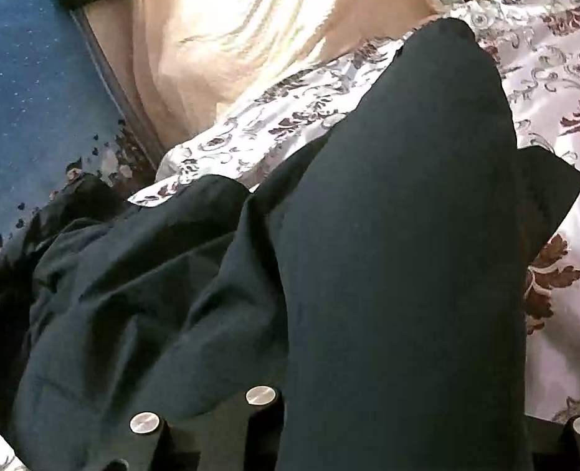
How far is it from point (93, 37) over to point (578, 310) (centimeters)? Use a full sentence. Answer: A straight line from point (93, 37) to point (578, 310) would be 164.0cm long.
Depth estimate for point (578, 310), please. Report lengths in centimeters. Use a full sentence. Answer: Measured from the camera, point (578, 310) is 21.3cm away.
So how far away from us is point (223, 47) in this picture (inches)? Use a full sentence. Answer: In this image, the depth of point (223, 47) is roughly 45.5in.
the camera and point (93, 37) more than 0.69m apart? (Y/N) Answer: Y.
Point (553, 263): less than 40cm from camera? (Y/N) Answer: Y.
